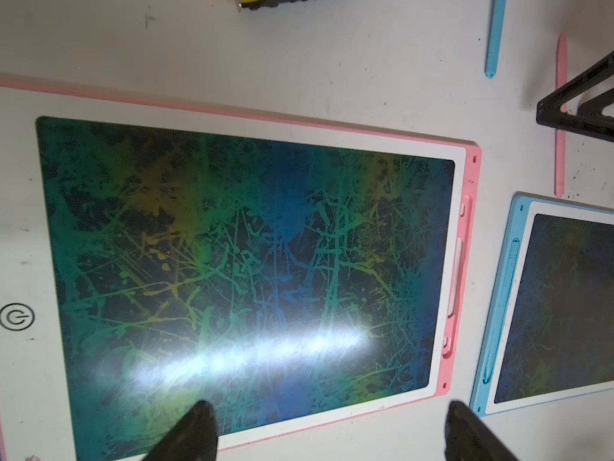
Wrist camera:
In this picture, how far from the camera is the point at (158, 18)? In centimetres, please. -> 15.3 cm
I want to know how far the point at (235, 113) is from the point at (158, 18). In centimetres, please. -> 5.0 cm
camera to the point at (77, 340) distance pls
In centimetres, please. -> 16.0 cm
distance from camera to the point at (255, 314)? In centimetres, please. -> 18.5 cm
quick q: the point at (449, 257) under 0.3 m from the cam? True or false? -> true
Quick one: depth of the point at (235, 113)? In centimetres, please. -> 16.8 cm
